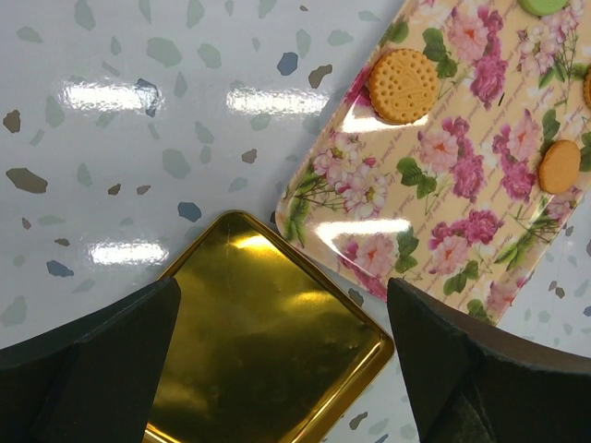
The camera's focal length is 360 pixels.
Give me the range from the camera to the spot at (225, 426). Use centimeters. 27.0 cm
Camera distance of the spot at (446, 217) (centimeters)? 27.6 cm
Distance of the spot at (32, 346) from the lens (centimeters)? 7.8 cm
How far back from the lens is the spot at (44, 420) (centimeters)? 6.9 cm
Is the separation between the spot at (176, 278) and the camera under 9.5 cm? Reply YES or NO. NO
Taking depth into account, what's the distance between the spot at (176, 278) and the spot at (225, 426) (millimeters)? 124 mm
